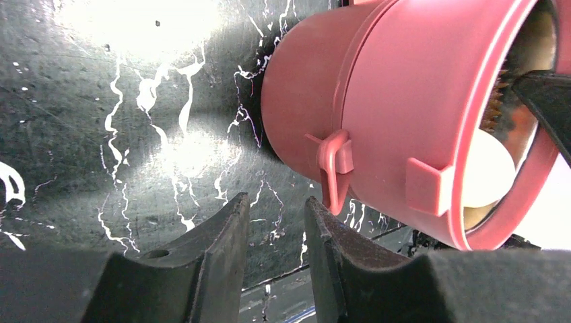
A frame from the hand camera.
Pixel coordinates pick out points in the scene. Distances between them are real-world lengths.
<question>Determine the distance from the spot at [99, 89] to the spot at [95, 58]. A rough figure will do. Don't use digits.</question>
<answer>Two centimetres</answer>
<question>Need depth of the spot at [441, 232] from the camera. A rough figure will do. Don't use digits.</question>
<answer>Fourteen centimetres</answer>
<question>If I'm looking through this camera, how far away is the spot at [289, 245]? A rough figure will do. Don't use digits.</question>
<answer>Thirty-one centimetres</answer>
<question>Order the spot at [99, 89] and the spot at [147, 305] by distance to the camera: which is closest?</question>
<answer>The spot at [147, 305]</answer>
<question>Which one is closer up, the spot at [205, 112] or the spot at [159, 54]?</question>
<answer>The spot at [159, 54]</answer>
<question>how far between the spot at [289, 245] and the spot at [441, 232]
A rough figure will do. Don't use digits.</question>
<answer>Nineteen centimetres</answer>
